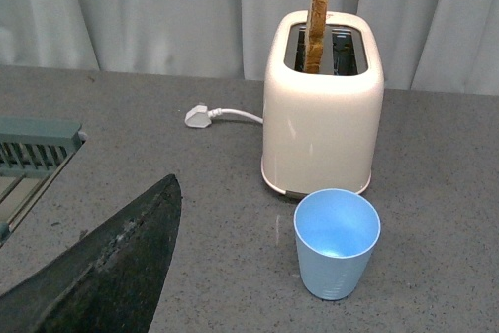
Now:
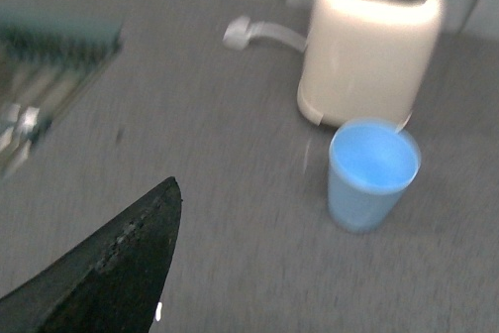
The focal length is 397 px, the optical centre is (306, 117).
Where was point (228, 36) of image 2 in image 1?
[190, 116]
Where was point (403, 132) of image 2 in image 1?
[366, 192]
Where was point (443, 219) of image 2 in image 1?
[416, 275]
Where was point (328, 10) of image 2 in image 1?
[278, 90]
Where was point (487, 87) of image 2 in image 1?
[441, 138]
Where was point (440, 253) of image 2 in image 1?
[417, 310]
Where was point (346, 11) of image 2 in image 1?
[294, 87]
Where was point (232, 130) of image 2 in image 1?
[199, 212]
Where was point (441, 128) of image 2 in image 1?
[403, 183]
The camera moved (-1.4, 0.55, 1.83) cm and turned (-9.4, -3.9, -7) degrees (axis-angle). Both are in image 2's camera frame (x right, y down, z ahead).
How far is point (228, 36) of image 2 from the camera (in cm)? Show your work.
Match in image 1: (190, 116)
Lens distortion: small
Without the rotation = (190, 116) rotated by (9.4, 3.9, 7) degrees = (222, 38)
Disparity in x = 222 - 228 = -6 px, too small to triangulate
Estimated depth ≈ 57.4 cm
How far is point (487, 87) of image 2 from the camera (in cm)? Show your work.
Match in image 1: (441, 138)
Lens distortion: small
Without the rotation = (441, 138) rotated by (9.4, 3.9, 7) degrees = (472, 91)
Disparity in x = 472 - 487 = -15 px
Pixels from centre = 472 - 306 = 166 px
Depth = (focal length × move right - pixels from centre × move ahead) / disparity = (397 × (-1.4) - 166 × 1.83) / (-15) = (-555.8 - 303.78) / (-15) = -859.58 / (-15) = 57.3 cm
